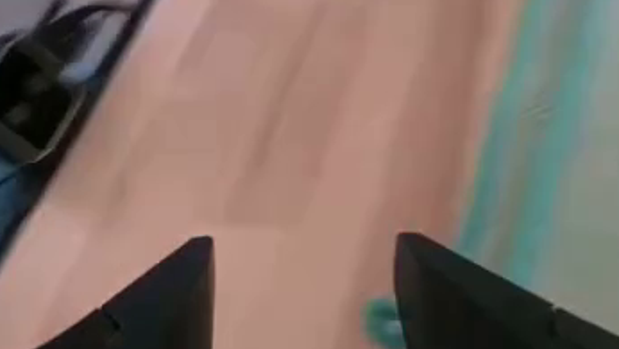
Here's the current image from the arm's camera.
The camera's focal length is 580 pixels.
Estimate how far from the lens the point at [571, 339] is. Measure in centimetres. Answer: About 7.0 centimetres.
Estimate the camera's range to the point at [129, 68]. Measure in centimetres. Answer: About 28.5 centimetres.
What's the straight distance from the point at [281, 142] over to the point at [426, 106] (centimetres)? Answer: About 5.2 centimetres.
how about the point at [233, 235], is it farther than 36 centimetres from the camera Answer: No.
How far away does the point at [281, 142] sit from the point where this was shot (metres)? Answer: About 0.208 metres.
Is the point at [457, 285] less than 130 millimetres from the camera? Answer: Yes.
